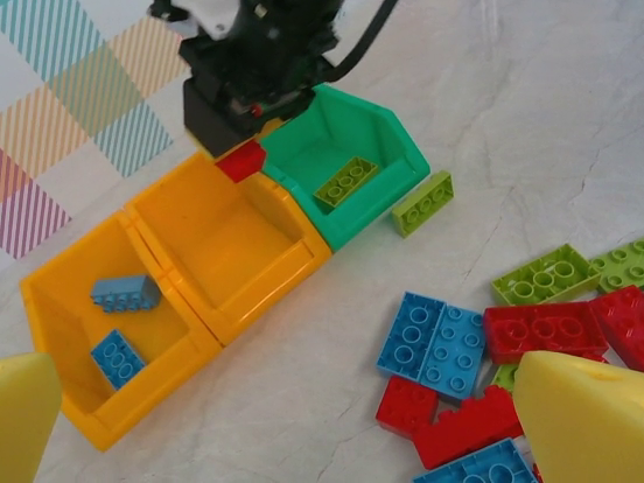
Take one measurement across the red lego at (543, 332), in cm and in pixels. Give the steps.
Physical size ≈ 6.7 cm
Edges: (487, 336), (600, 328)
Apparent size = √((600 − 487)² + (336 − 328)²) = 113 px
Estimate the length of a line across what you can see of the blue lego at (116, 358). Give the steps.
Physical size ≈ 3.2 cm
Edges: (103, 371), (131, 346)
Apparent size = √((131 − 103)² + (371 − 346)²) = 38 px
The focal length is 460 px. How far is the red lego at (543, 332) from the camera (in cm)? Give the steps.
Depth = focal length × physical size ÷ apparent size = 460 × 6.7 ÷ 113 = 27.3 cm
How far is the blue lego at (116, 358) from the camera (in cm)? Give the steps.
Depth = focal length × physical size ÷ apparent size = 460 × 3.2 ÷ 38 = 38.7 cm
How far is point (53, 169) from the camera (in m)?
0.586
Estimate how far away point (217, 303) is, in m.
0.434
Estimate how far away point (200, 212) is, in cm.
50.6
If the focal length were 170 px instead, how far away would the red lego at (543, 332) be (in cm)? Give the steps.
Depth = focal length × physical size ÷ apparent size = 170 × 6.7 ÷ 113 = 10.1 cm
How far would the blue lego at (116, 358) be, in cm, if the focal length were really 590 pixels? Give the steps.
Depth = focal length × physical size ÷ apparent size = 590 × 3.2 ÷ 38 = 49.7 cm
